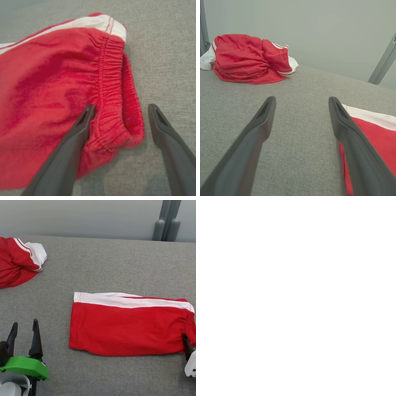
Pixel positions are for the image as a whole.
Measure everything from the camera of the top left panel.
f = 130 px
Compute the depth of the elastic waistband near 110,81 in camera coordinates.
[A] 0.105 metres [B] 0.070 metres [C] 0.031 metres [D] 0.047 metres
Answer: [A] 0.105 metres
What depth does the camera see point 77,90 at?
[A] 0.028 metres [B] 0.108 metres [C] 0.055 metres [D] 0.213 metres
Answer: [B] 0.108 metres
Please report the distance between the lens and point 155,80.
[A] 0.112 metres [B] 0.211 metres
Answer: [A] 0.112 metres
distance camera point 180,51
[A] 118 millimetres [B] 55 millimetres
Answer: [A] 118 millimetres
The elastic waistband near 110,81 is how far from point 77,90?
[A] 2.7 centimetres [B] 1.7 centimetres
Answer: [A] 2.7 centimetres
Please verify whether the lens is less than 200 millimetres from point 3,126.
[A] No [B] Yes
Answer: [B] Yes
